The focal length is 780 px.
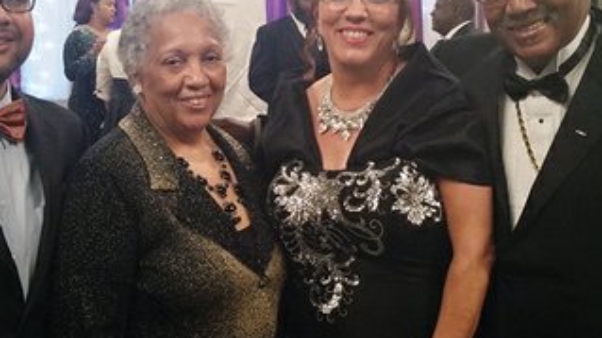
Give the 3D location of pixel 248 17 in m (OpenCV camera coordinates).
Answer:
(-0.41, -1.18, 6.03)

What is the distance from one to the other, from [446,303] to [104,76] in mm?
3800

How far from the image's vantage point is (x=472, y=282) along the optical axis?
1.49 m

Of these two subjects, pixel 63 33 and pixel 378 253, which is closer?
pixel 378 253

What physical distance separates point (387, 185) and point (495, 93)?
291 millimetres

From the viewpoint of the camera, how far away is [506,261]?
1.47 m

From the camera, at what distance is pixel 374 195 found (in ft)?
4.98

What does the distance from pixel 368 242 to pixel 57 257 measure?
59 cm

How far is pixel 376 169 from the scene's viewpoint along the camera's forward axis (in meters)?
1.54

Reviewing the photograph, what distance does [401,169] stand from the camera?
153cm

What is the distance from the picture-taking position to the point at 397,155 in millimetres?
1541

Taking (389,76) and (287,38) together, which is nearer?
(389,76)

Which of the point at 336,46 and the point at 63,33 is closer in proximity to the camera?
the point at 336,46

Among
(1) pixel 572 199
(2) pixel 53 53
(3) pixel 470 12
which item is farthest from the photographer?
(2) pixel 53 53

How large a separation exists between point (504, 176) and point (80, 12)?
16.2 ft

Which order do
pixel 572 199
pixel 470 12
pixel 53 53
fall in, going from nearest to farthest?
1. pixel 572 199
2. pixel 470 12
3. pixel 53 53

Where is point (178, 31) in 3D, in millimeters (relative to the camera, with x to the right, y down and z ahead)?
(-237, -266, 1493)

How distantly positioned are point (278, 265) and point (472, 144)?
45 cm

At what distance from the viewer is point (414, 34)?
169 centimetres

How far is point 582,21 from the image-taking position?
1.49m

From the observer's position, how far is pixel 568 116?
1.43 m

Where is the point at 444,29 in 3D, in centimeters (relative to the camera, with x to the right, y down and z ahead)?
(85, -83, 457)

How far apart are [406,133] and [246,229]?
368 mm
